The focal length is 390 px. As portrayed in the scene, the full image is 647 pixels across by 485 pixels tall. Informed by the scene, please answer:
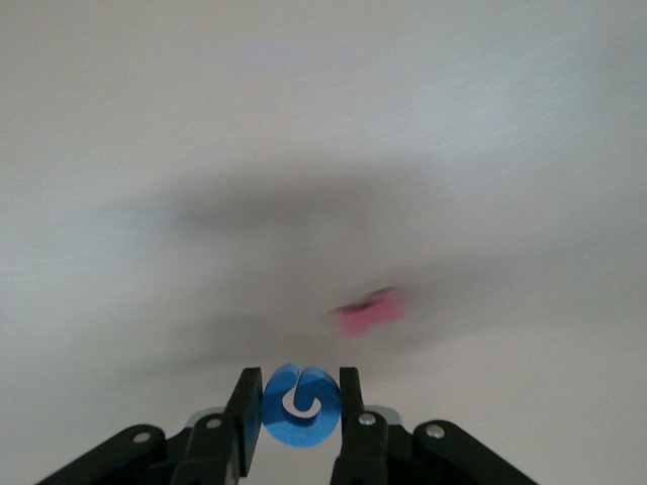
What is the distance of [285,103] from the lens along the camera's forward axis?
0.19 m

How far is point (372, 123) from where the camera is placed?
186 mm

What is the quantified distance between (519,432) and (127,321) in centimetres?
22.4

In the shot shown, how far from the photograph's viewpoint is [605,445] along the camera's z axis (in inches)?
8.15

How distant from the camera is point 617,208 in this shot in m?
0.18

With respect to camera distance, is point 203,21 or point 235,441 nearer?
point 235,441

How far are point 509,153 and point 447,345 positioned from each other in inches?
3.96

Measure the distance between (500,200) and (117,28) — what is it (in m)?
0.20

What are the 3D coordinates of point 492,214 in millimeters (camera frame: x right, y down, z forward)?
(81, -14, 189)

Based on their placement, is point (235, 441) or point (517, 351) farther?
point (517, 351)

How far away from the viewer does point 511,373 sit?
20.4 centimetres

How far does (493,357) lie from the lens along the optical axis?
20.3 cm

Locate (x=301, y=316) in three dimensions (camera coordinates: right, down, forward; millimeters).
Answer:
(-13, 39, 208)

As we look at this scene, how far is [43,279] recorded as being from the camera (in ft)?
0.71

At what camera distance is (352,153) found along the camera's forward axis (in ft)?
0.62

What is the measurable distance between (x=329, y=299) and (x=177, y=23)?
153 mm

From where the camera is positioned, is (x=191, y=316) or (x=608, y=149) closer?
(x=608, y=149)

